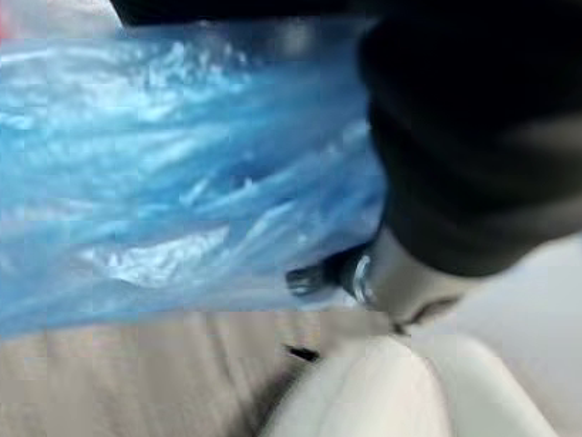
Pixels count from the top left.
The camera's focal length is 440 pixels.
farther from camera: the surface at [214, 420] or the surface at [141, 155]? surface at [214, 420]
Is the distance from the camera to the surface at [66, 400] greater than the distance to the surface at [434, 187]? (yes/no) Yes
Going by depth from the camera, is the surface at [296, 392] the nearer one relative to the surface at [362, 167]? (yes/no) No
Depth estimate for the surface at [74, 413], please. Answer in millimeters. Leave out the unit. 690
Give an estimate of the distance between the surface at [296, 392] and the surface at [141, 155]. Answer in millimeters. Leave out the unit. 836
